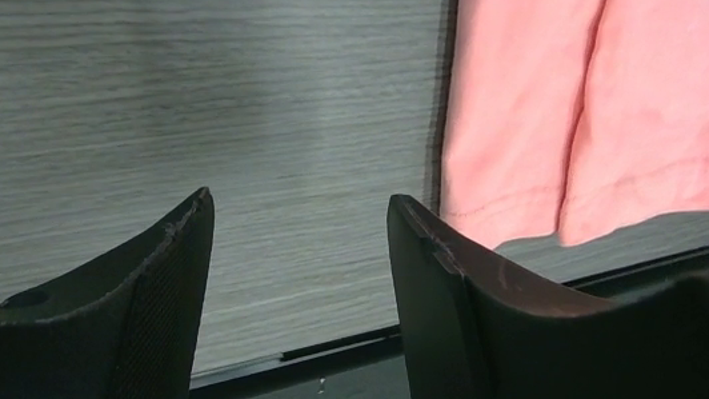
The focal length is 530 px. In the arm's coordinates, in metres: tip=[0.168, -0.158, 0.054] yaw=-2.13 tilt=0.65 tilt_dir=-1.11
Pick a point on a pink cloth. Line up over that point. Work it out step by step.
Pink cloth: pixel (595, 104)
Spot straight below the gripper: (258, 152)
Gap right in the image ≈ 0.156 m
Gap up in the image ≈ 0.005 m
Image right, in the arm's axes = (cos(yaw), sin(yaw)) = (cos(-2.13), sin(-2.13)) = (-0.531, -0.848)
Image up, in the arm's axes = (-sin(yaw), cos(yaw)) = (0.848, -0.531)
Move = gap right × image right + gap up × image up = 0.156 × (-0.531, -0.848) + 0.005 × (0.848, -0.531) = (-0.079, -0.135) m
Goal = tip + move = (0.168, -0.158) + (-0.079, -0.135) = (0.089, -0.293) m
Length of the move = √((-0.079)² + (-0.135)²) = 0.156 m
Lined up before moving (within 0.02 m)? 0.156 ≥ 0.02, so no
